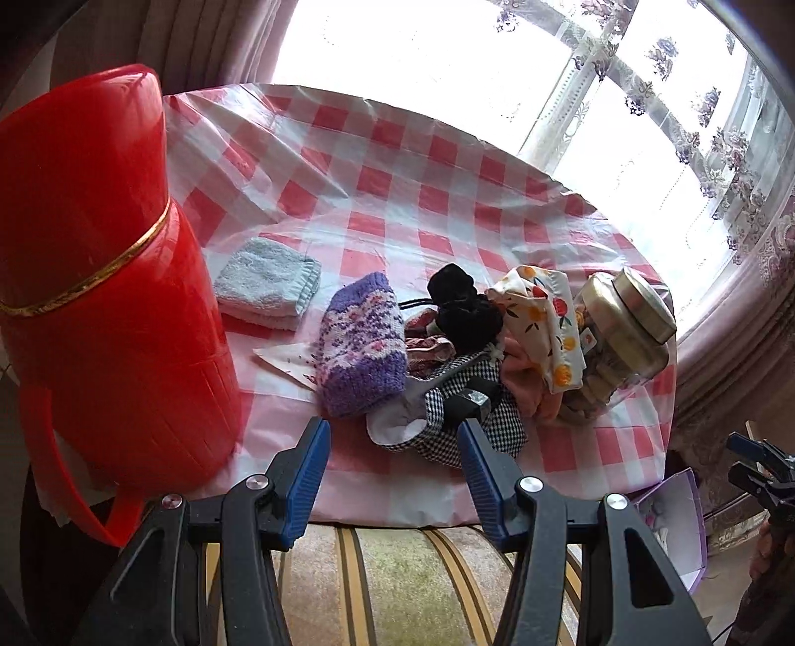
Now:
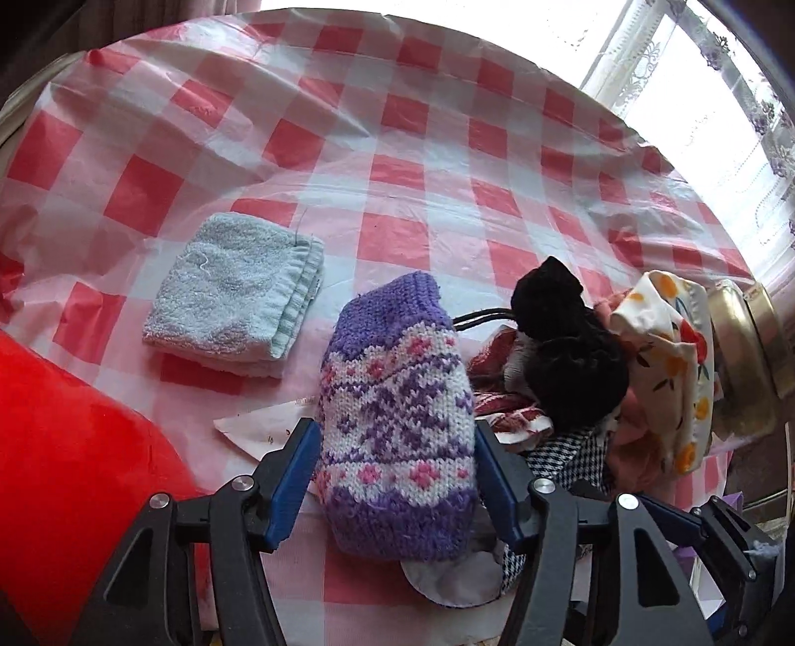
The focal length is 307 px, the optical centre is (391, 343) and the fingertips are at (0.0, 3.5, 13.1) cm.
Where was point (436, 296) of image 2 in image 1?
[386, 281]
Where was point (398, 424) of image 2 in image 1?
[365, 332]
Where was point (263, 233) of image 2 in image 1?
[286, 252]
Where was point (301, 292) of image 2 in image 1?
[309, 286]
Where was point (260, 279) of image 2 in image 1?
[286, 275]
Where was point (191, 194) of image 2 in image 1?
[230, 223]
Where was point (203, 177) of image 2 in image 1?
[239, 213]
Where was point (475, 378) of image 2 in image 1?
[409, 330]
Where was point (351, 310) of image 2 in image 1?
[339, 293]
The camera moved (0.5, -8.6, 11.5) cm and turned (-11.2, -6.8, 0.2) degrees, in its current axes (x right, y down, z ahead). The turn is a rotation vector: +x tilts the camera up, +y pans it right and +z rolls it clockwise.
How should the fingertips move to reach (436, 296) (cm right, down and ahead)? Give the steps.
In image 1: (386, 281)
Lens distortion: small
With the camera's turn undone = (386, 281) rotated by (11.2, 6.8, -0.2) degrees = (423, 214)
Shift in y = 214 − 296 = -82 px
Pixels from centre = 214 − 343 = -129 px
Depth = (focal length × move down − pixels from centre × move ahead) ÷ shift = (307 × (-8.6) − (-129) × 11.5) ÷ (-82) = (-2640.2 − (-1483.5)) ÷ (-82) = -1156.7 ÷ (-82) = 14.1 cm
Right of the camera = (x − centre x) × depth ÷ focal length = (436 − 391) × 14.1 ÷ 307 = 2.1 cm
Down from the camera = (y − centre y) × depth ÷ focal length = (296 − 343) × 14.1 ÷ 307 = -2.2 cm
From the fingertips = (right, down, depth) − fingertips = (2.1, -2.2, 14.1) − (0.0, 3.5, 13.1) = (2.1, -5.7, 1.0) cm
Between the fingers? no
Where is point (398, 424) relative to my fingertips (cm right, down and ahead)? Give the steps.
In image 1: (365, 332)
Lens distortion: small
With the camera's turn undone = (365, 332) rotated by (11.2, 6.8, -0.2) degrees = (401, 271)
Shift in y = 271 − 424 = -153 px
Pixels from centre = 271 − 343 = -72 px
Depth = (focal length × move down − pixels from centre × move ahead) ÷ shift = (307 × (-8.6) − (-72) × 11.5) ÷ (-153) = (-2640.2 − (-828)) ÷ (-153) = -1812.2 ÷ (-153) = 11.8 cm
Right of the camera = (x − centre x) × depth ÷ focal length = (398 − 391) × 11.8 ÷ 307 = 0.3 cm
Down from the camera = (y − centre y) × depth ÷ focal length = (424 − 343) × 11.8 ÷ 307 = 3.1 cm
From the fingertips = (right, down, depth) − fingertips = (0.3, 3.1, 11.8) − (0.0, 3.5, 13.1) = (0.3, -0.4, -1.3) cm
Between the fingers? yes
